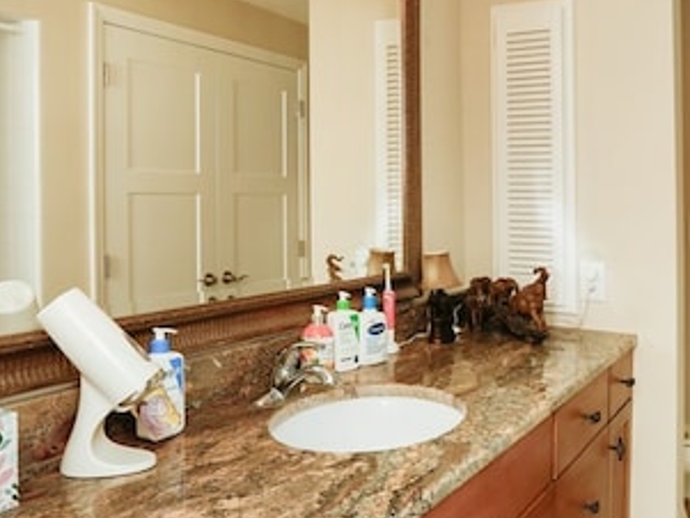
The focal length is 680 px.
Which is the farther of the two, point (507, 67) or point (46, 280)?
point (507, 67)

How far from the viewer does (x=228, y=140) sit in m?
1.50

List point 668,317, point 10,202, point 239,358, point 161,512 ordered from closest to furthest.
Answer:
point 161,512 → point 10,202 → point 239,358 → point 668,317

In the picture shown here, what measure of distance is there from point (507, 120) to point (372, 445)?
127cm

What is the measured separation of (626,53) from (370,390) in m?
1.34

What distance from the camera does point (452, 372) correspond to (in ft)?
5.37

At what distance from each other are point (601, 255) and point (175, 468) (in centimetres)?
152

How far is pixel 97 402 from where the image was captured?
109 cm

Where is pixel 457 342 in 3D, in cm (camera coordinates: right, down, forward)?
(34, 25, 199)

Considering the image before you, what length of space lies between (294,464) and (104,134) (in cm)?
67

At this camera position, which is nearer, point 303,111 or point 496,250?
point 303,111

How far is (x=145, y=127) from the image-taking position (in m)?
1.34

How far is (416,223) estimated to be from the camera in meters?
2.10

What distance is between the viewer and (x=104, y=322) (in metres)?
1.10

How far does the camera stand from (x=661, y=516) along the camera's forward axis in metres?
2.05

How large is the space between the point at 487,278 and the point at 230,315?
1014 mm

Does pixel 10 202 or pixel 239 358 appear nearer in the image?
pixel 10 202

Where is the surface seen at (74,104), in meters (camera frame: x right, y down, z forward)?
(-0.44, -0.26, 1.23)

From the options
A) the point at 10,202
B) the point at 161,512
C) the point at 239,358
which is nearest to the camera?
the point at 161,512

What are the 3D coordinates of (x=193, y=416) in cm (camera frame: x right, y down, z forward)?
(-28, 30, 137)

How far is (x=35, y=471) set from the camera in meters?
1.11

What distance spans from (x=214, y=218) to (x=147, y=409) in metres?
0.44

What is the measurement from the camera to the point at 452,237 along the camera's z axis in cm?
232
